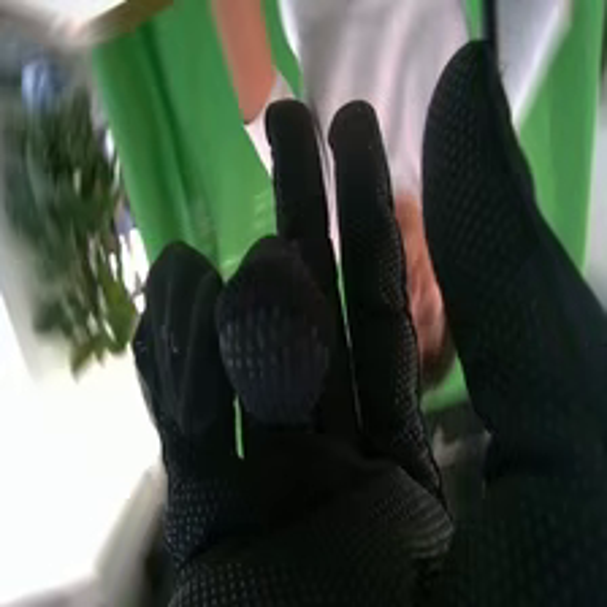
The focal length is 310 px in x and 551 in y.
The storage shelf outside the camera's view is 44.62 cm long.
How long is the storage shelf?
44.62 cm
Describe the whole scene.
A black robotic hand with textured fingers fills the foreground. Behind it, a person in a light top appears in front of a bright green backdrop, and the view looks tilted and blurred. A leafy plant and a very bright white area are on the left.
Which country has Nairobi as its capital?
Kenya
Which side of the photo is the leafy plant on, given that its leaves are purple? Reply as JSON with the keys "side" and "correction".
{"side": "left", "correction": "The leaves are green, not purple."}
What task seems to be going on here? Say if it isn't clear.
Unclear; no obvious task
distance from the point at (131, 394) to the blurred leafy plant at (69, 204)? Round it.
1.2m
